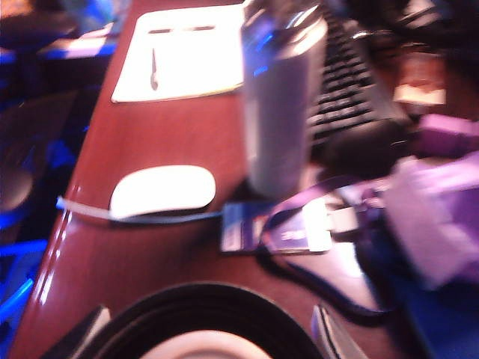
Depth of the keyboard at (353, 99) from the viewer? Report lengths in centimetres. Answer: 43 centimetres.
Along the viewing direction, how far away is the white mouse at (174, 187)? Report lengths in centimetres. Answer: 38 centimetres.
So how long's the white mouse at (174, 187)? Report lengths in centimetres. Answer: 11 centimetres.
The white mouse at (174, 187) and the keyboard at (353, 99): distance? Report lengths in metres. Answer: 0.25 metres.
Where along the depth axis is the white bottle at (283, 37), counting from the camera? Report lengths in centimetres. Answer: 24 centimetres.
